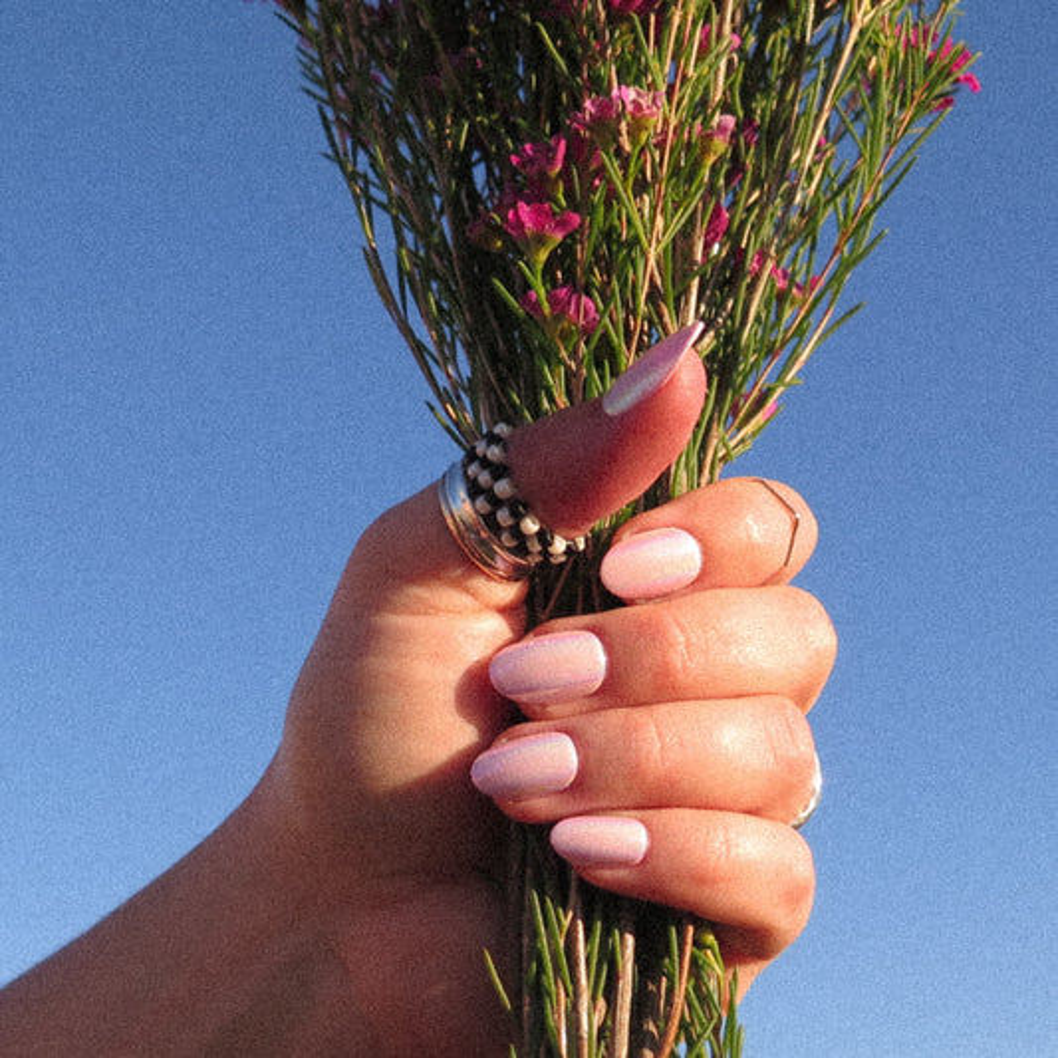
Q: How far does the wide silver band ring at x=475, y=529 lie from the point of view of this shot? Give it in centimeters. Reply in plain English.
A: The camera sees the wide silver band ring at x=475, y=529 at a depth of 24.0 centimeters.
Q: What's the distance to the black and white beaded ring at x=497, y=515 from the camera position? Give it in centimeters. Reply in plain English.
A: The estimated depth of the black and white beaded ring at x=497, y=515 from the camera is 23.8 centimeters.
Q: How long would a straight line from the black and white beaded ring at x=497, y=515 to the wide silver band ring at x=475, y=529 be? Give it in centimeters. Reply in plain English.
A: The 3D distance between the black and white beaded ring at x=497, y=515 and the wide silver band ring at x=475, y=529 comes to 0.4 centimeters.
